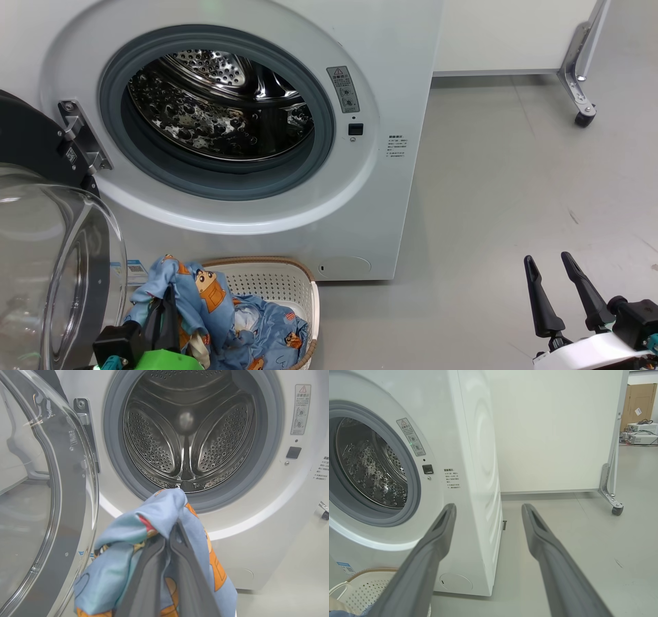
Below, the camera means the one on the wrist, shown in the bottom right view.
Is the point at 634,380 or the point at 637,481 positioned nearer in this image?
the point at 637,481

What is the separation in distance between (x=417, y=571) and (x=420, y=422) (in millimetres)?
311

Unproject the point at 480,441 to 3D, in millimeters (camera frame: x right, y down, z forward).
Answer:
(-35, -130, 417)

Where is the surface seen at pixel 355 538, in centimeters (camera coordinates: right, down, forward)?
(-43.9, 14.5, 49.2)

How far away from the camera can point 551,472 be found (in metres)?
1.022

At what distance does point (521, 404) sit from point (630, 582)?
34.29 inches

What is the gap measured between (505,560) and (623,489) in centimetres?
98.0

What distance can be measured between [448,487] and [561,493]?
3.260ft

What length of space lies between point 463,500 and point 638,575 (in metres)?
0.681

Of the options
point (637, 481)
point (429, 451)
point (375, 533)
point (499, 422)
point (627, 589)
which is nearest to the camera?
point (429, 451)

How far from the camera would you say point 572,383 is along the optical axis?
808 mm

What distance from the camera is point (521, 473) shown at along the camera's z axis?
1031mm

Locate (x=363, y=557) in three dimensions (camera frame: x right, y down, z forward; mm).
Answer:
(-439, 215, 522)

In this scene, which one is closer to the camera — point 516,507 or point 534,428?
point 534,428

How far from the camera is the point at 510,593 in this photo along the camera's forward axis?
1.897 feet

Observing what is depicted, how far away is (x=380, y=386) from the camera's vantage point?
27.8 centimetres

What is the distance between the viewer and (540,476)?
1.037 m

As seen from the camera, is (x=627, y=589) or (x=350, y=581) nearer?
(x=350, y=581)

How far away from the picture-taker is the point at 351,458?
52.1 centimetres

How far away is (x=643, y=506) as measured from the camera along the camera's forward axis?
0.961m

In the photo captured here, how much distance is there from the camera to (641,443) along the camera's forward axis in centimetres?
207.5

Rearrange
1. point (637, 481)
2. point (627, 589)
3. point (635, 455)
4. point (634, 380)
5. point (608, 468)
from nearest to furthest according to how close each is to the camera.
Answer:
point (627, 589) < point (608, 468) < point (637, 481) < point (635, 455) < point (634, 380)

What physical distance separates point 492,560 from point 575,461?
0.749 meters
